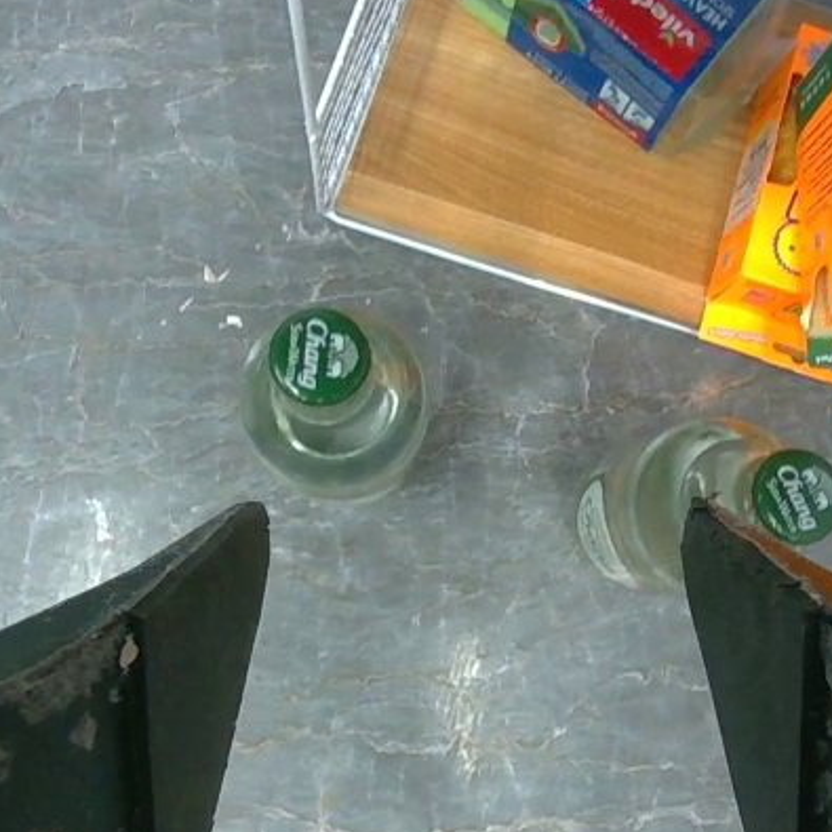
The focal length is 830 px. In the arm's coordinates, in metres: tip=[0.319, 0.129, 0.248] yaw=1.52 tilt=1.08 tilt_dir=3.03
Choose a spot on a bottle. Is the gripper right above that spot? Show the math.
Bottle: at (335, 397)
Where the gripper would land: (424, 562)
Offset right in the image ≈ -0.030 m
Offset up in the image ≈ 0.039 m
Image right, in the arm's axes = (cos(yaw), sin(yaw)) = (cos(1.52), sin(1.52)) = (0.051, 0.999)
Image up, in the arm's axes = (-sin(yaw), cos(yaw)) = (-0.999, 0.051)
Move = offset right × image right + offset up × image up = -0.030 × (0.051, 0.999) + 0.039 × (-0.999, 0.051) = (-0.040, -0.028) m
New position = tip + move = (0.319, 0.129) + (-0.040, -0.028) = (0.279, 0.101) m
Length of the move = √((-0.040)² + (-0.028)²) = 0.049 m
Lined up (within 0.02 m)? 0.049 ≥ 0.02, so no
